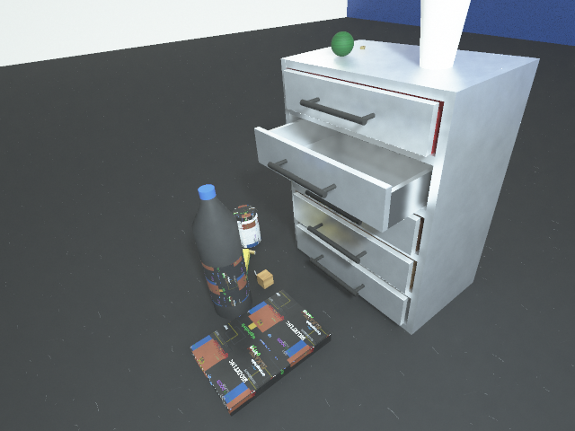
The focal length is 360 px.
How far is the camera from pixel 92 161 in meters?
1.586

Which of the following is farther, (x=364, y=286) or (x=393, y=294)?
(x=364, y=286)

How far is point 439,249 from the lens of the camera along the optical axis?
632 mm

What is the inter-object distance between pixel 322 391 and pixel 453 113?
50.8cm

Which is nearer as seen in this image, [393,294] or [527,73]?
[527,73]

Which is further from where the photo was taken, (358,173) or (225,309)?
(225,309)

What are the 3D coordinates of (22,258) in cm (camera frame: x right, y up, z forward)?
(-76.9, -12.4, 104.3)

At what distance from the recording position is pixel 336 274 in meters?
0.851

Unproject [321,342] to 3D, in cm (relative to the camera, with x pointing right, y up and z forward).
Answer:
(6.7, -25.2, 71.1)

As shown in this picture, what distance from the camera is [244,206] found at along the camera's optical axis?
0.982 metres

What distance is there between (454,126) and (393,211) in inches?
5.57

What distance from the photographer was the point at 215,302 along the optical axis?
0.784 m

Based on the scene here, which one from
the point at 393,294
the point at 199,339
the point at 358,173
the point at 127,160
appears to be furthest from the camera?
the point at 127,160

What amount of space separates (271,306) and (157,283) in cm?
32.1

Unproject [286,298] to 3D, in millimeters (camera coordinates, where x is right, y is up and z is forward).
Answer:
(-3, -187, 806)

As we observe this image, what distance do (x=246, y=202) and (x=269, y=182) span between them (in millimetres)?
143

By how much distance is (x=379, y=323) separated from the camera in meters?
0.758

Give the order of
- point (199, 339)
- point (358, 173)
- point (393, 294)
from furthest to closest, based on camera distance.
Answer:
point (199, 339) > point (393, 294) > point (358, 173)

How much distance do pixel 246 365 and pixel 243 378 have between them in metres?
0.027

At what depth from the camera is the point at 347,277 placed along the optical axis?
0.817 meters

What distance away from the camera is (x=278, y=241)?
1.012 meters

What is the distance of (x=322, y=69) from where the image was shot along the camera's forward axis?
634 mm

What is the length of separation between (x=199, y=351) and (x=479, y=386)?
1.706 ft
